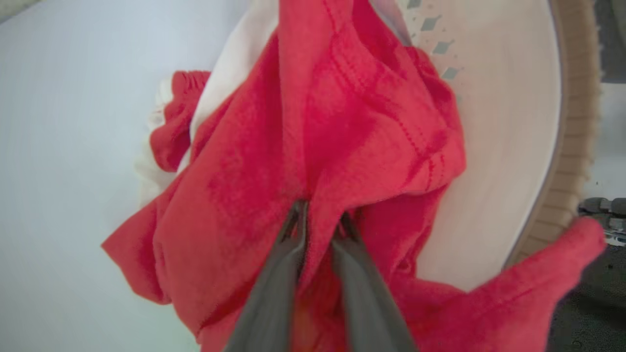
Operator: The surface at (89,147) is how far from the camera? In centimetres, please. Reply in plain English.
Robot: The distance from the camera to the surface at (89,147) comes out to 12.3 cm.
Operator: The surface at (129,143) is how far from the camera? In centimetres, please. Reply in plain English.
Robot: The distance from the camera to the surface at (129,143) comes out to 13.0 cm.
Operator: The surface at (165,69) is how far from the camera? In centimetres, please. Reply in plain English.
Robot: The distance from the camera to the surface at (165,69) comes out to 13.2 cm.
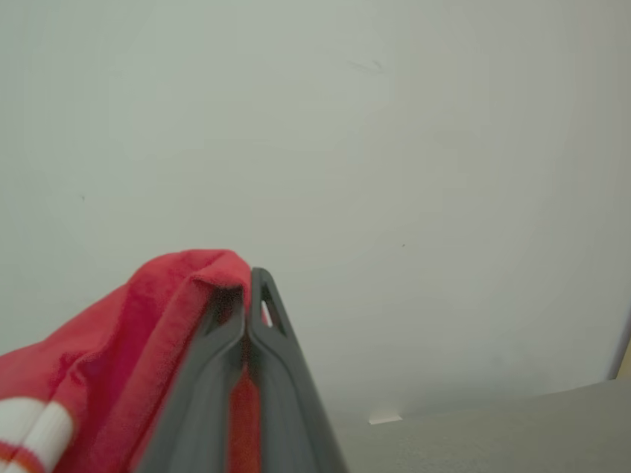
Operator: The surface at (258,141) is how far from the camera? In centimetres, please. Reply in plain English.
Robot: The distance from the camera to the surface at (258,141) comes out to 53.9 cm.
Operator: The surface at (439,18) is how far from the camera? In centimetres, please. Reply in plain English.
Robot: The distance from the camera to the surface at (439,18) comes out to 61.2 cm.
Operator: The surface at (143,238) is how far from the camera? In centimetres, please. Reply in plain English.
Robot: The distance from the camera to the surface at (143,238) comes out to 49.4 cm.
